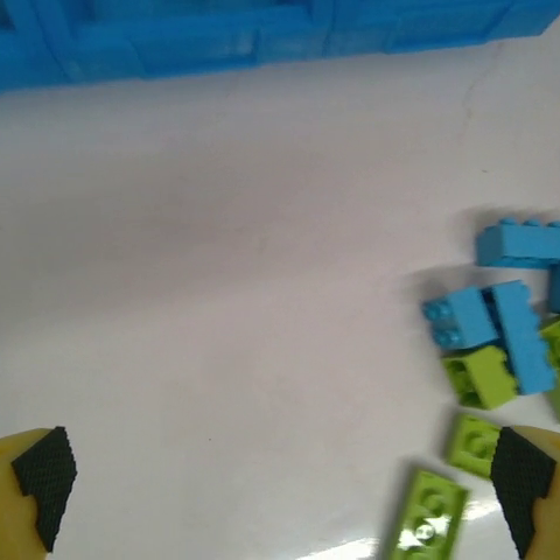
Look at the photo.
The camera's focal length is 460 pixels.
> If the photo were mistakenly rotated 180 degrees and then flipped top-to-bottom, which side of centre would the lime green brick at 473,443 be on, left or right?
left
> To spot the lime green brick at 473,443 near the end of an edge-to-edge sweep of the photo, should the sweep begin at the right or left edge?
left
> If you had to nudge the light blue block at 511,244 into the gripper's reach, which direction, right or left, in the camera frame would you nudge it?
left
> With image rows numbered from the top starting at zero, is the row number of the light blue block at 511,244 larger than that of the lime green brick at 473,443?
no
